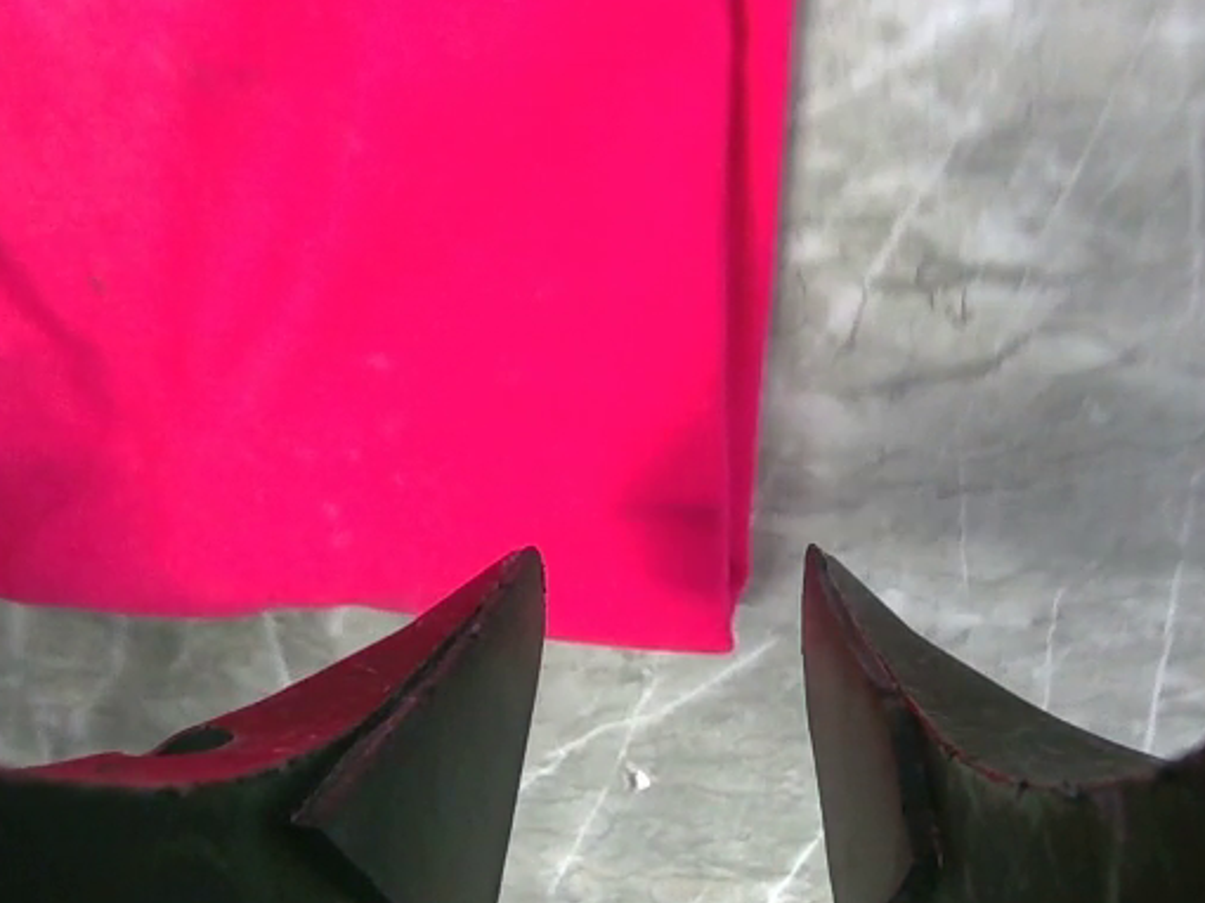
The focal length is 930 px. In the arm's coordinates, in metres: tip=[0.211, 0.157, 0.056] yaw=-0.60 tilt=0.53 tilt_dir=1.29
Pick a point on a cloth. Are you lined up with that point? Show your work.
Cloth: pixel (348, 218)
Where the gripper would land: (715, 477)
Gap right in the picture ≈ -0.069 m
Gap up in the picture ≈ 0.050 m
Picture right, in the arm's axes = (cos(yaw), sin(yaw)) = (cos(-0.60), sin(-0.60)) = (0.825, -0.565)
Picture up, in the arm's axes = (-sin(yaw), cos(yaw)) = (0.565, 0.825)
Move = gap right × picture right + gap up × picture up = -0.069 × (0.825, -0.565) + 0.050 × (0.565, 0.825) = (-0.029, 0.080) m
New position = tip + move = (0.211, 0.157) + (-0.029, 0.080) = (0.182, 0.237) m
Length of the move = √((-0.029)² + 0.080²) = 0.085 m
Lined up (within 0.02 m)? 0.085 ≥ 0.02, so no
